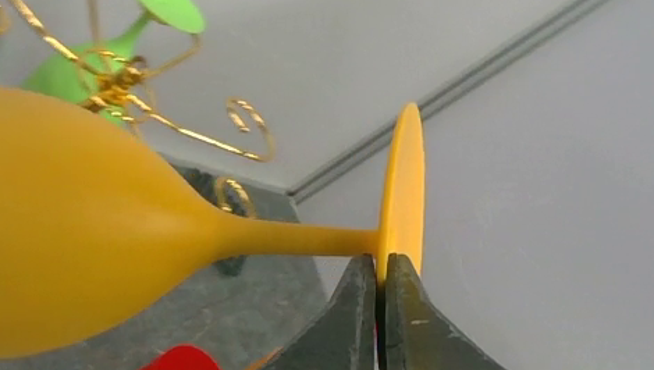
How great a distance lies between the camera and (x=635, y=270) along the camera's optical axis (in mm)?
833

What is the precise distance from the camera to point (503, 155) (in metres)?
0.99

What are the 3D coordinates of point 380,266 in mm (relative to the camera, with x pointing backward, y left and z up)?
(-129, -12, -18)

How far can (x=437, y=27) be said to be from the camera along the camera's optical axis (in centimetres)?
90.4

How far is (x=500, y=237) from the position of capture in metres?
0.96

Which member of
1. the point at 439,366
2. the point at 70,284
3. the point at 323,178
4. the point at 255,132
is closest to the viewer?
the point at 439,366

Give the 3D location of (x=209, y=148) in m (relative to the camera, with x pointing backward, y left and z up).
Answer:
(-0.988, 0.185, 0.059)

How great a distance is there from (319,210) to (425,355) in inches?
43.47

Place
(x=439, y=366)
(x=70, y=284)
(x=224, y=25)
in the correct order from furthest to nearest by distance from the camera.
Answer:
(x=224, y=25) > (x=70, y=284) > (x=439, y=366)

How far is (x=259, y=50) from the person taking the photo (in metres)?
0.83

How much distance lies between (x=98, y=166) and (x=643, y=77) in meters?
0.93

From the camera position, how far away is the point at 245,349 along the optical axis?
849 mm

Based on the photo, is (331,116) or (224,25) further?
(331,116)

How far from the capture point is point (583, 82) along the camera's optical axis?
3.045 ft

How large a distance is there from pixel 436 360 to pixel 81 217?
0.248ft

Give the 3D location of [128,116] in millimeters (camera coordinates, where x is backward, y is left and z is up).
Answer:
(-414, 130, 46)

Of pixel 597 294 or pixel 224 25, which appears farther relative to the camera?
pixel 597 294

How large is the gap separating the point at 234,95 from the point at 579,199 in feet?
1.80

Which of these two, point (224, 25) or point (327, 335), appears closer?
point (327, 335)

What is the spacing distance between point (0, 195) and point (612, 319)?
888 mm

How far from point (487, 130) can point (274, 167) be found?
38.7 centimetres

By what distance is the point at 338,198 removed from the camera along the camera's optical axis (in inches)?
45.84

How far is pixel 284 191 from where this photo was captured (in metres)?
1.17
